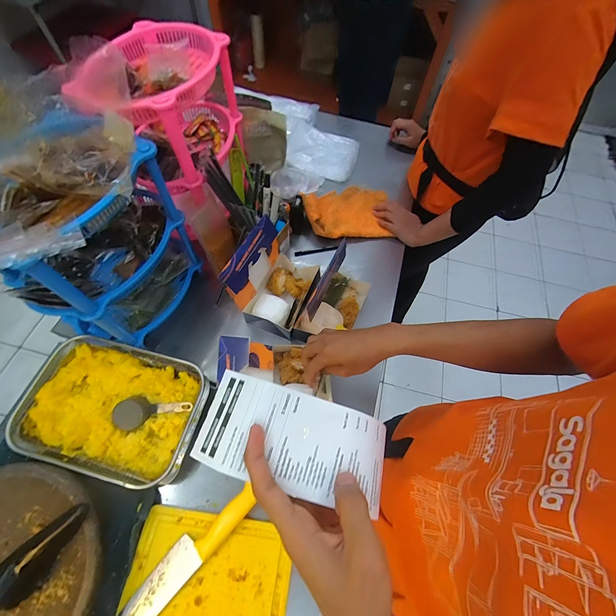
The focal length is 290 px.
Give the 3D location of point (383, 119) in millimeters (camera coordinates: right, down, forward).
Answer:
(578, -1437, 2301)

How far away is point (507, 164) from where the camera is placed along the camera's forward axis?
0.584 m

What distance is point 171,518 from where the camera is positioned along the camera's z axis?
47.3 cm

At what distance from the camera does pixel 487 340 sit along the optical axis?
1.327 feet

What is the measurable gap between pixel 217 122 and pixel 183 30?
17.2cm

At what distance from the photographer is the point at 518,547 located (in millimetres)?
218

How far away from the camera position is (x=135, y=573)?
0.438 metres

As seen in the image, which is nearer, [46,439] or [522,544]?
[522,544]

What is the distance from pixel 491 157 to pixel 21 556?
3.561ft

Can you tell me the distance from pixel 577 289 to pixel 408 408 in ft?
4.214

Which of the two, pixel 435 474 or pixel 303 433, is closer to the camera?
pixel 303 433

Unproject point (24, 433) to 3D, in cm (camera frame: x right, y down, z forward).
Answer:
(-48.3, 21.5, 49.6)

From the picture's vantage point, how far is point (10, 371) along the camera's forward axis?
1.333 meters

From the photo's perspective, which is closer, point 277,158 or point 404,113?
point 277,158

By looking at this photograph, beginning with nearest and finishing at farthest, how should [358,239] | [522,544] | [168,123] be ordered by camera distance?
[522,544] < [168,123] < [358,239]

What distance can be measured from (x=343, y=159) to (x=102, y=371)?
82.9cm

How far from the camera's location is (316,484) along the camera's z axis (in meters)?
0.234

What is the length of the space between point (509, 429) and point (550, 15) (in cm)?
57.7

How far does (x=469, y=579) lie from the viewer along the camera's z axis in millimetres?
250

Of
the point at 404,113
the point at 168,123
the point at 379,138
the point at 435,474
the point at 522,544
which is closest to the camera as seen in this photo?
the point at 522,544

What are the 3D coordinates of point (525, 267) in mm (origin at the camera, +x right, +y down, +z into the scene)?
(1322, -240, 1785)

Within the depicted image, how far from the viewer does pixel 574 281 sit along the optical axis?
1.755 m

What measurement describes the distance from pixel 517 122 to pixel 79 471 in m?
0.920
